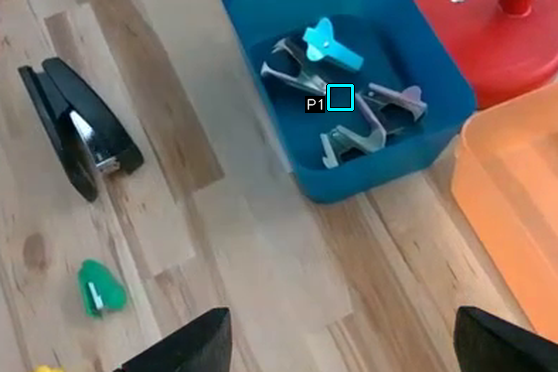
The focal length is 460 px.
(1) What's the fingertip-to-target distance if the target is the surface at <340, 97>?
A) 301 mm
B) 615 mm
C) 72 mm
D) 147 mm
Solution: A)
